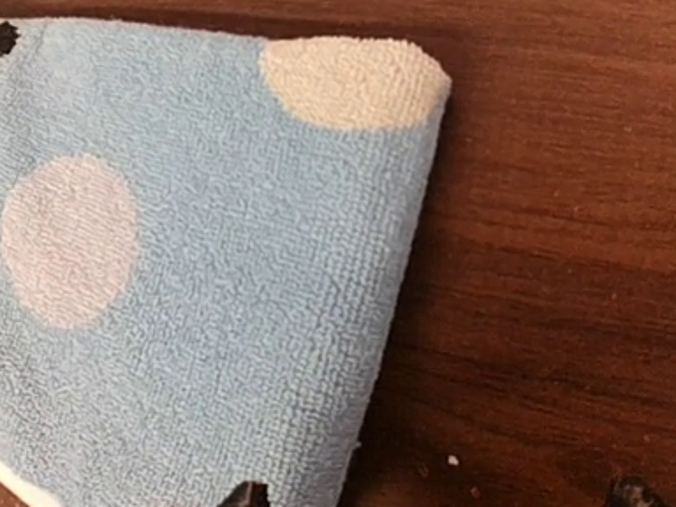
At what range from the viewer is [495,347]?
119mm

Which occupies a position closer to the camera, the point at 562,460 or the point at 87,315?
the point at 562,460

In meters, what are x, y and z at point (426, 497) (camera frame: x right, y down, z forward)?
(0.017, 0.051, 0.118)

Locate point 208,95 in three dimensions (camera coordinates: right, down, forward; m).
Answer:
(-0.031, -0.036, 0.133)

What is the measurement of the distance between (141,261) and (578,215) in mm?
96

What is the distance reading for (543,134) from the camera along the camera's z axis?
0.12m

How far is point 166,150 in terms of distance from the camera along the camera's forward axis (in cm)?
13.6

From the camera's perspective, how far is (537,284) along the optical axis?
0.12m

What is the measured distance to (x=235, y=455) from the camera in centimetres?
11.3

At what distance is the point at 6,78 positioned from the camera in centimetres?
15.5

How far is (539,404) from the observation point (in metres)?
0.11

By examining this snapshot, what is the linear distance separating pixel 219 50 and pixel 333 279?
0.06 meters

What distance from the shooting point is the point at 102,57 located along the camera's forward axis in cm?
15.0

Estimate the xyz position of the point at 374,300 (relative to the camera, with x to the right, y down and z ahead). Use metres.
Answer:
(0.007, 0.009, 0.112)

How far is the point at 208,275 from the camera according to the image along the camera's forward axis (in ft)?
0.41

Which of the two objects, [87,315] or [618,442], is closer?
[618,442]

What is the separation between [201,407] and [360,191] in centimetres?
5.4

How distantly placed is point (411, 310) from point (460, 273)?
13mm

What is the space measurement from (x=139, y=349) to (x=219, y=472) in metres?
0.03
